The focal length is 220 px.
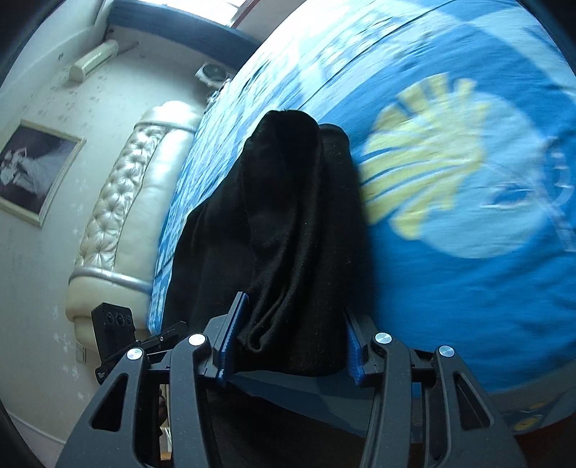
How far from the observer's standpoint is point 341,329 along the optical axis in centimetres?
9.4

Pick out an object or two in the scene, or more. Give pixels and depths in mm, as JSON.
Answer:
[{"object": "padded headboard", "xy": [126, 216], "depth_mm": 1089}]

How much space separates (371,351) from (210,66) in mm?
3139

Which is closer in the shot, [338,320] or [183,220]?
[338,320]

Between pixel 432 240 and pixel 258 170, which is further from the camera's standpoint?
pixel 258 170

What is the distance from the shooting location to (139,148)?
1.276 meters

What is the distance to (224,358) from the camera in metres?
0.070

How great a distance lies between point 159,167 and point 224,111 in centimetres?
78.0

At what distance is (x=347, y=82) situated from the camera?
0.185 meters

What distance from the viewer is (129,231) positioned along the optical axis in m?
1.066

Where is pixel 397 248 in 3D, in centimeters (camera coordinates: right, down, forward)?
(5.8, 0.4, 11.2)

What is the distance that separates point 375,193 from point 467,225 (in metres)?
0.064

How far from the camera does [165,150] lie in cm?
134.9

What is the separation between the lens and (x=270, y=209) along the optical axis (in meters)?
0.132

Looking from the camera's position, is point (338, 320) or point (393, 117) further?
point (393, 117)

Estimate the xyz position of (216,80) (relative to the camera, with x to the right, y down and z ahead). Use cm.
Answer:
(-90.9, -195.8, 201.8)

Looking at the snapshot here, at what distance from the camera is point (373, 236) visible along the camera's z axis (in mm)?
126

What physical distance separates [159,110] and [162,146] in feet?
1.597
